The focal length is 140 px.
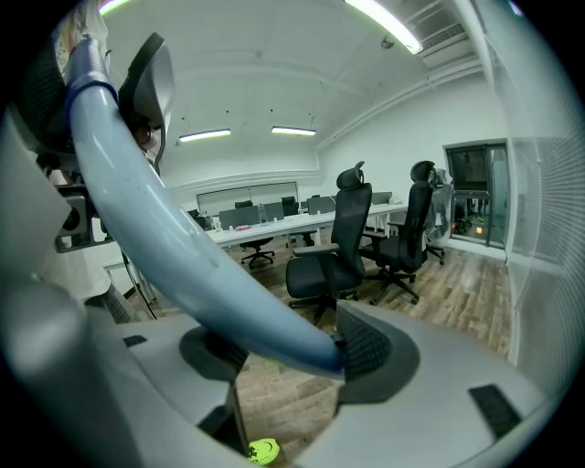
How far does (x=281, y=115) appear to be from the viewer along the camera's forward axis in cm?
300.1

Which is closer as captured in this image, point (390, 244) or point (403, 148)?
point (390, 244)

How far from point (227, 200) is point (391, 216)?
4.800 m

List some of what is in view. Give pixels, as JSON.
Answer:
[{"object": "pale pole", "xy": [164, 239]}]

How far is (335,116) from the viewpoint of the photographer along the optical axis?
10.198 ft

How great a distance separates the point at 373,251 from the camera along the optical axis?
1098 mm

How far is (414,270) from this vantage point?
0.889m

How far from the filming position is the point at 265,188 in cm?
472.6

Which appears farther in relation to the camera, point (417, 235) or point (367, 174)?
point (367, 174)

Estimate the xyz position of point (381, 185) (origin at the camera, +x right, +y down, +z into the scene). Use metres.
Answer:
(1.996, -1.184, 2.843)

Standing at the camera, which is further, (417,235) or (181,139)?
(181,139)

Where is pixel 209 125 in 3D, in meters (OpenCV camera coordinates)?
(-2.289, -2.893, 2.704)

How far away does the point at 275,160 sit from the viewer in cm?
422.9

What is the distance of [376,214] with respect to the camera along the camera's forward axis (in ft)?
5.276

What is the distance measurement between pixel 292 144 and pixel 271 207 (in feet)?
12.065

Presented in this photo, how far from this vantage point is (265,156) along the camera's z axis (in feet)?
13.425

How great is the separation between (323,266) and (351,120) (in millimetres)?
3951

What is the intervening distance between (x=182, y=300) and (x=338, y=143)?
4.746m
